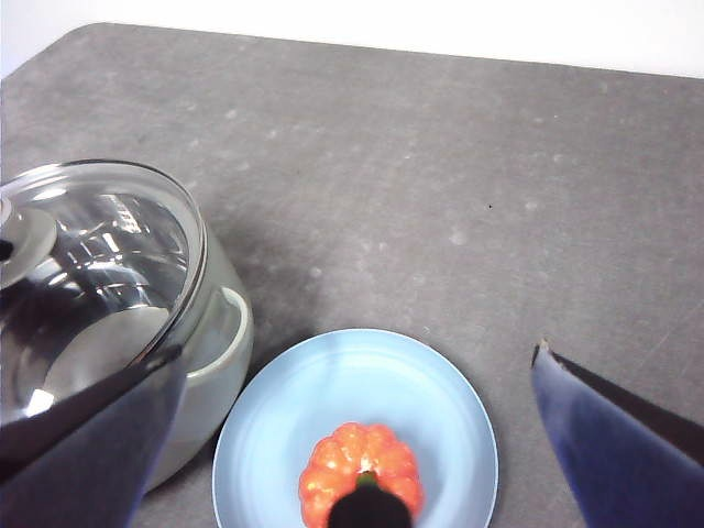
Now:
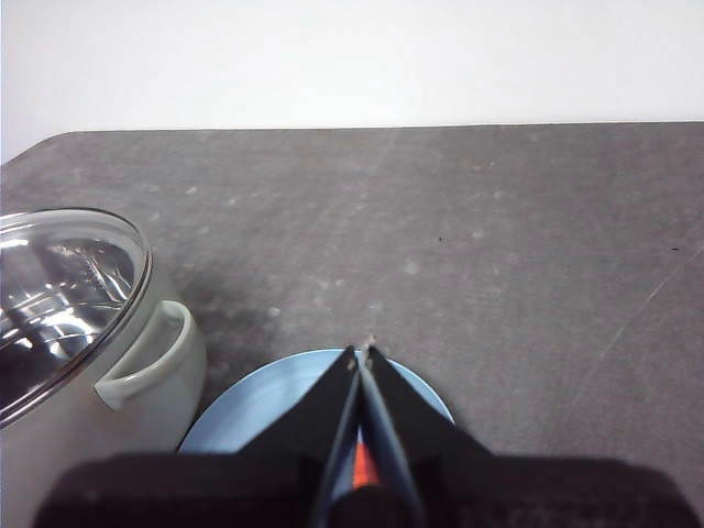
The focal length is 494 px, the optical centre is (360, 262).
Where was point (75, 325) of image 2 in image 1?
[125, 273]
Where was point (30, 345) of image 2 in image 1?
[80, 292]
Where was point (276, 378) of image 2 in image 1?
[320, 351]
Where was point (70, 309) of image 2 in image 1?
[119, 257]
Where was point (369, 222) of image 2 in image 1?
[416, 177]
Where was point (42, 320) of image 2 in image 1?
[90, 265]
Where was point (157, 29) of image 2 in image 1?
out of view
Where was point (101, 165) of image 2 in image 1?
[135, 70]
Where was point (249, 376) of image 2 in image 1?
[293, 348]
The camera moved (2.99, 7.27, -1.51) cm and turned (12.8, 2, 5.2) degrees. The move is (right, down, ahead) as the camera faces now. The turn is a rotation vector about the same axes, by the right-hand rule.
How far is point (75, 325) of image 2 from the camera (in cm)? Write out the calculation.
Match in image 1: (125, 273)
Lens distortion: small
Corrected for the turn = (125, 273) rotated by (-12.8, -2, -5.2) degrees = (102, 411)
Shift in y = 411 - 325 = 86 px
Pixels from centre = 411 - 262 = 149 px
Depth = (focal length × move down - pixels from centre × move ahead) / shift = (494 × 7.27 - 149 × (-1.51)) / 86 = (3591.38 - (-224.99)) / 86 = 3816.37 / 86 = 44.4 cm
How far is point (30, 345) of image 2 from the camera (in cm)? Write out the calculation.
Match in image 1: (80, 292)
Lens distortion: small
Corrected for the turn = (80, 292) rotated by (-12.8, -2, -5.2) degrees = (52, 436)
Shift in y = 436 - 345 = 91 px
Pixels from centre = 436 - 262 = 174 px
Depth = (focal length × move down - pixels from centre × move ahead) / shift = (494 × 7.27 - 174 × (-1.51)) / 91 = (3591.38 - (-262.74)) / 91 = 3854.12 / 91 = 42.4 cm
